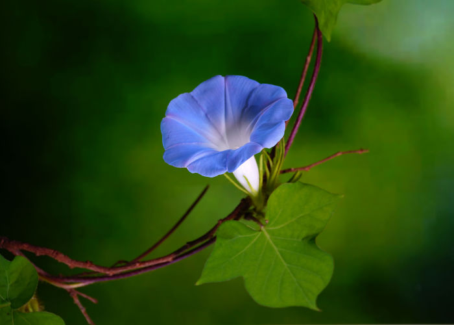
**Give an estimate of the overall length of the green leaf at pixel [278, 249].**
0.068 m

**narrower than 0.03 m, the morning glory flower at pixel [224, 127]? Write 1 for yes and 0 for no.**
0

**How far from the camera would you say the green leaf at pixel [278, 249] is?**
0.290 m

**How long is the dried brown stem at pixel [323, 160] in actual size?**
0.039 m

